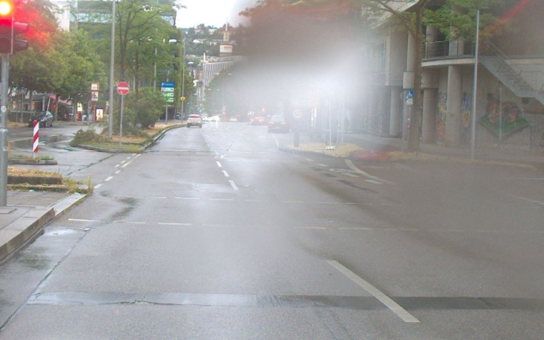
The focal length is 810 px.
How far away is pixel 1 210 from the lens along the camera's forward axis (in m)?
11.7

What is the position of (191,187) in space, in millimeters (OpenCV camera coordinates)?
(-1885, 399, 18935)

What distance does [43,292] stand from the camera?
23.9 ft

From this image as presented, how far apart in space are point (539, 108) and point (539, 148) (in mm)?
1968

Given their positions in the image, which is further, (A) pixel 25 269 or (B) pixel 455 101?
(B) pixel 455 101

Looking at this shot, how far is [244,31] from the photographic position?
4159 centimetres

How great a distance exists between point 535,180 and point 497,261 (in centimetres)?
1656

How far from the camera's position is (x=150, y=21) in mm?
48392

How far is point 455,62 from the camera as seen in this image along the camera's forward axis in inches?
1829

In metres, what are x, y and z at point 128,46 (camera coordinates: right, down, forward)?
(-9.91, -8.14, 55.45)

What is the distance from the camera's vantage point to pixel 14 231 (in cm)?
984

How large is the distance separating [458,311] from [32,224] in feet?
19.4

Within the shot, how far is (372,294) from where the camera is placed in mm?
7761

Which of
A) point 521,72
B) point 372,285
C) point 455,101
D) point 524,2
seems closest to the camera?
point 372,285

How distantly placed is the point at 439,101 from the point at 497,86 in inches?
313

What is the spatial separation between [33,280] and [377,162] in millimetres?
26884

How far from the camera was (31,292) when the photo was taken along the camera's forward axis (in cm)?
742

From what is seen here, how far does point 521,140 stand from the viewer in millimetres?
44221

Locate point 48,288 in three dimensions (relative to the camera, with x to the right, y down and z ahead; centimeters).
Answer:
(-207, 105, 744)

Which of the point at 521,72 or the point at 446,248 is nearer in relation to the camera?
the point at 446,248

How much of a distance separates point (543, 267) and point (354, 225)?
3937 millimetres

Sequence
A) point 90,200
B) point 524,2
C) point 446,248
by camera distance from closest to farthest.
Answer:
point 446,248 < point 90,200 < point 524,2
